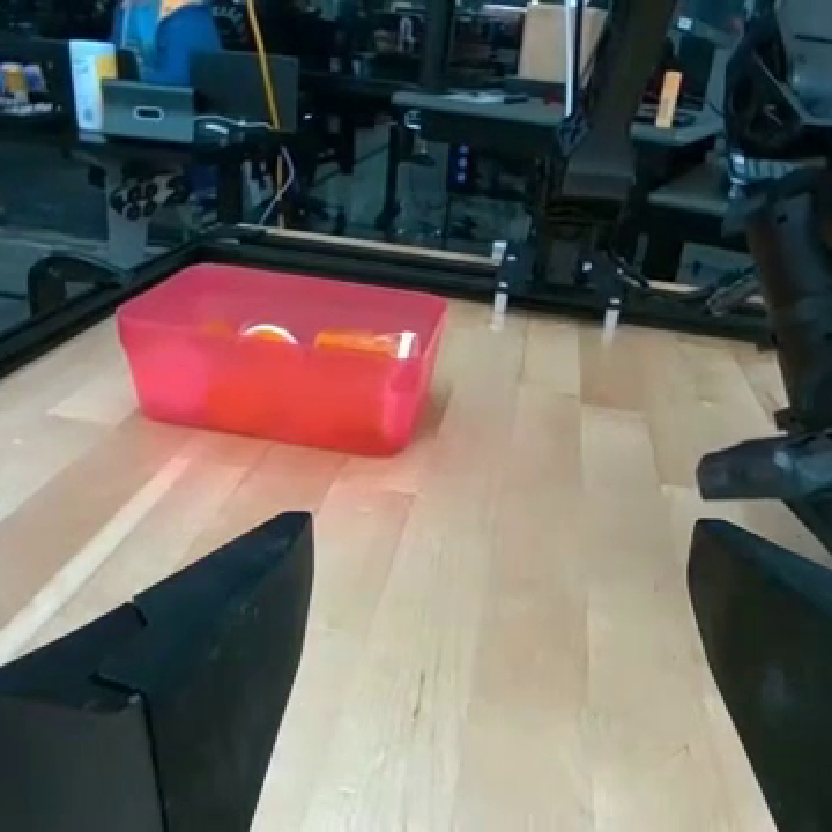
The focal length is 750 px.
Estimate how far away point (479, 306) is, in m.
0.713
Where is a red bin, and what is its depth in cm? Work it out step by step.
Position in the image: (278, 357)
Edge pixels: (120, 333), (428, 379)
Size in pixels = sqrt((428 - 120)^2 + (379 - 333)^2) = 311 px
Real size: about 17.8 cm
Distance = focal length * real size / size in pixels = 750 * 17.8 / 311 = 42.9 cm
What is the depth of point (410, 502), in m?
0.405
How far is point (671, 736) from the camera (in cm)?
28.3
